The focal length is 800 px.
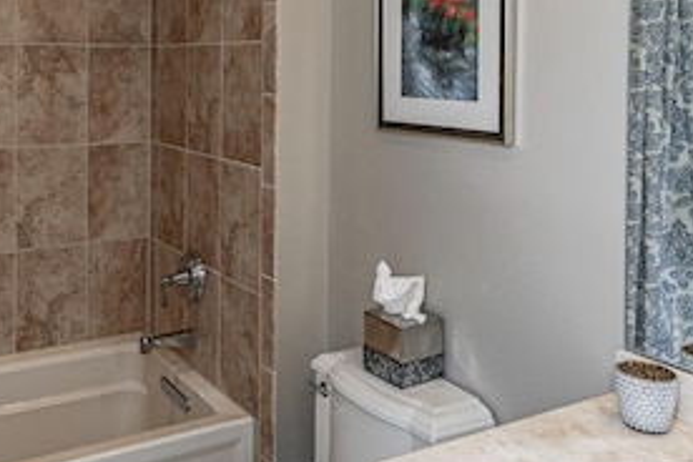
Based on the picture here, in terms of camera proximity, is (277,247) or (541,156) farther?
(277,247)

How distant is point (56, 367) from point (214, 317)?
2.20ft

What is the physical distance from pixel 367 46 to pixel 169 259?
1.14 m

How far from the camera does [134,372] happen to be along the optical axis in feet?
9.41

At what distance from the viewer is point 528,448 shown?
4.39 ft

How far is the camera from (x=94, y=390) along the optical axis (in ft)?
9.20

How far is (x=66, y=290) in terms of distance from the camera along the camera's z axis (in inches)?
111

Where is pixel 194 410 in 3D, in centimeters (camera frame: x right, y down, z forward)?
(-49, 57, 250)

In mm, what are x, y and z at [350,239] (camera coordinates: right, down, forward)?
(0, 25, 2237)

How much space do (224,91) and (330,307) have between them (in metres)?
0.72

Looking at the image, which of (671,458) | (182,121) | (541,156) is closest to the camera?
(671,458)

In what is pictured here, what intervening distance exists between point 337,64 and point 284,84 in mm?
164

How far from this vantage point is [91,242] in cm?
285

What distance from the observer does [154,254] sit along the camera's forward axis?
294 centimetres

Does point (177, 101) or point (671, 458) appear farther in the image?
point (177, 101)

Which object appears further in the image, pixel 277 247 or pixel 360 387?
pixel 277 247

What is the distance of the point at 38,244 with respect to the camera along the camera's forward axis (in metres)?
2.73

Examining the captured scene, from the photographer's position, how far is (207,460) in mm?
2256

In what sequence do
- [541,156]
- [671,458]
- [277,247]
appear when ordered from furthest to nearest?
1. [277,247]
2. [541,156]
3. [671,458]

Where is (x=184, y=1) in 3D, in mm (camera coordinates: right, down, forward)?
(-546, -762, 2639)

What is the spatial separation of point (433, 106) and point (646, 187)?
54 cm

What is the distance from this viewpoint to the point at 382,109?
206 centimetres

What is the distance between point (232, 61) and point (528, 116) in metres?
1.01
